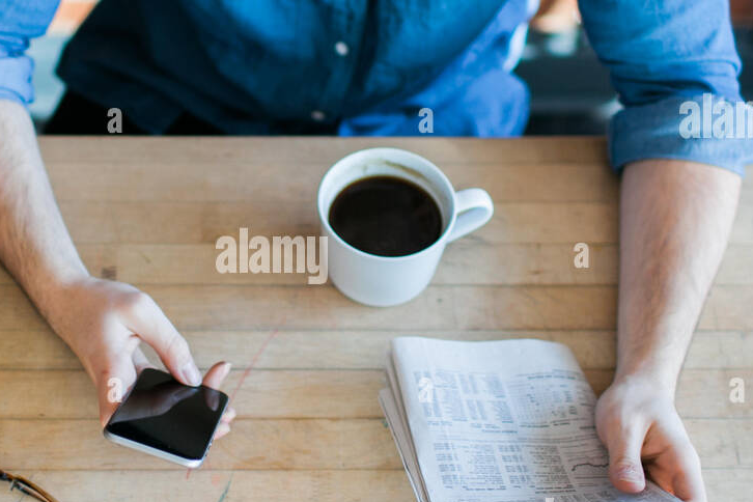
| the white coffee mug at pixel (x=394, y=270) distance from viewpoint (m) | 0.773 |
| depth at the spot at (x=391, y=362) (m) | 0.783 |
| measured depth of the smartphone at pixel (x=167, y=418) (m) | 0.743 |
| camera-to-folded newspaper at pixel (x=531, y=482) distance (m) | 0.727 |
